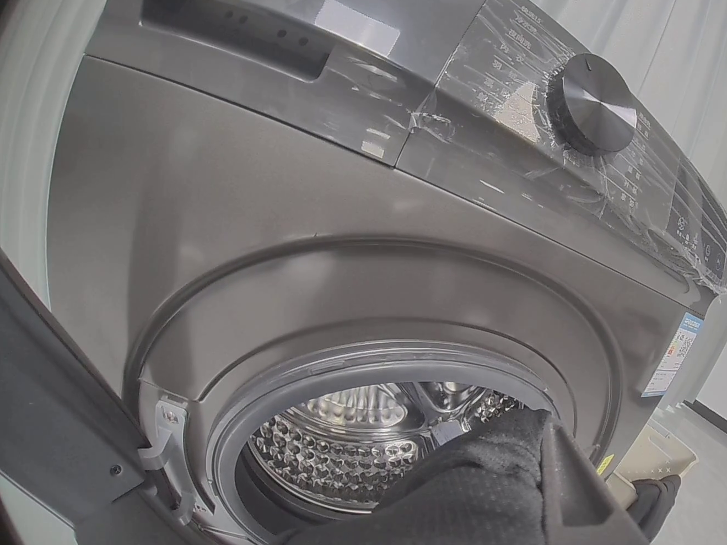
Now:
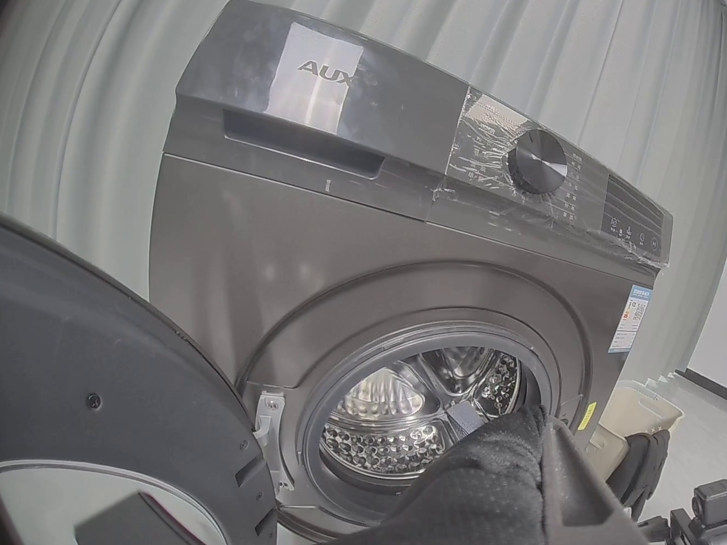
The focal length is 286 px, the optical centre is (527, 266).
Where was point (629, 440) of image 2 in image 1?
[638, 486]
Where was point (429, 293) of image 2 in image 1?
[393, 293]
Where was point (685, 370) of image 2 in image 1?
[694, 401]
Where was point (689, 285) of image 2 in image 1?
[711, 313]
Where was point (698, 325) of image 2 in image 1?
[713, 357]
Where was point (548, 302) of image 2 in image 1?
[577, 326]
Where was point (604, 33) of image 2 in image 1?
[653, 31]
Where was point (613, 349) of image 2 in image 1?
[648, 392]
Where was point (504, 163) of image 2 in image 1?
[541, 94]
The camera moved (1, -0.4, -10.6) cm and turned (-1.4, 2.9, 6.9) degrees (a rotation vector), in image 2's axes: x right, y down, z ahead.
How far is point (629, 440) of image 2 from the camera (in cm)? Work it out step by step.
Same point in image 1: (638, 486)
Lens distortion: too large to triangulate
Estimated depth ~ 60.0 cm
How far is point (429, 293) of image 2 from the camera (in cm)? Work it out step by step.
Same point in image 1: (393, 293)
Lens distortion: too large to triangulate
Estimated depth ~ 25.2 cm
